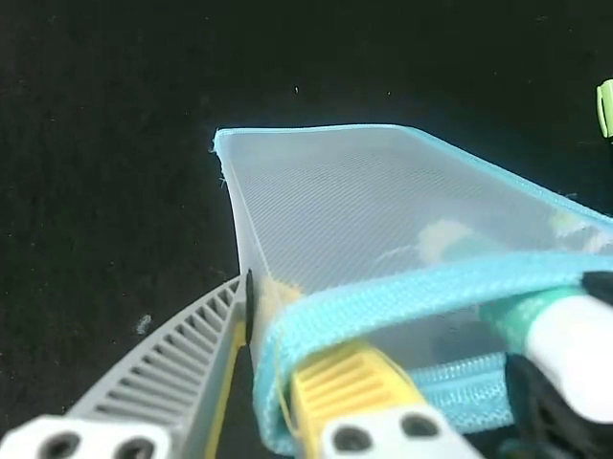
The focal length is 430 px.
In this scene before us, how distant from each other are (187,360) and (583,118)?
13.03 inches

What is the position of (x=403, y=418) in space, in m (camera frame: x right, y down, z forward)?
(0.019, 0.034, 0.076)

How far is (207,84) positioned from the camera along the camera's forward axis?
303mm

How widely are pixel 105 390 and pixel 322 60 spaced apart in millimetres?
274

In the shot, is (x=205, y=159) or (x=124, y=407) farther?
(x=205, y=159)

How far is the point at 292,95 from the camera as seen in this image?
11.96 inches

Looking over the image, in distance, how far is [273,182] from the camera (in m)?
0.24

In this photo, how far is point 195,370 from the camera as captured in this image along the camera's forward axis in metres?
0.09

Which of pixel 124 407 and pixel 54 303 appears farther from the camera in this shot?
pixel 54 303

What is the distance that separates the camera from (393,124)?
0.990 feet

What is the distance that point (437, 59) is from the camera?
313 millimetres

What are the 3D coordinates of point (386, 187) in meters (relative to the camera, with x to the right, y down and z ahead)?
(0.050, -0.020, 0.239)

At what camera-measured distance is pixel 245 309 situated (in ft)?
0.42

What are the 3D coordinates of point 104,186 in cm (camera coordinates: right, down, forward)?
(-12.5, -2.4, 28.6)

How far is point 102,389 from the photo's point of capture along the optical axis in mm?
86

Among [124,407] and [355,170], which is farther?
[355,170]

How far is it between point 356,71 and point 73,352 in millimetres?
261

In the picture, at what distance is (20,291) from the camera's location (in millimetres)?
272

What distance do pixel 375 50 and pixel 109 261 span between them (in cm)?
23.2

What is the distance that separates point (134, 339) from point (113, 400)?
20.0 cm

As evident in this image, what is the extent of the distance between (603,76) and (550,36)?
0.05 m
